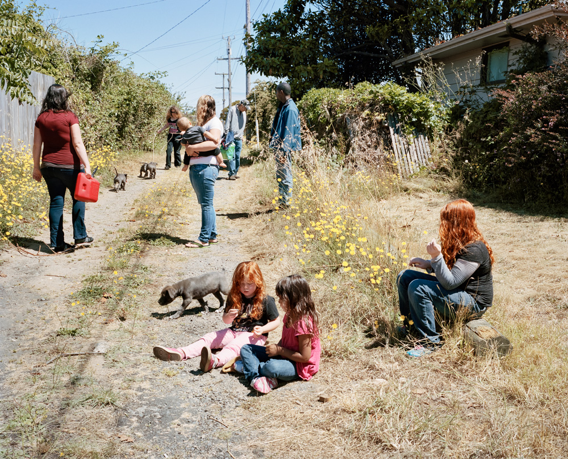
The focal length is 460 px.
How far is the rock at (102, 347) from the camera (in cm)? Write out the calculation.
Edges: (94, 347), (109, 347)
True size ≈ 12.4 cm
Size in the image = 109 − 94 = 15 px
Depth = focal length × true size ÷ size in the image = 460 × 12.4 ÷ 15 = 380.3 cm
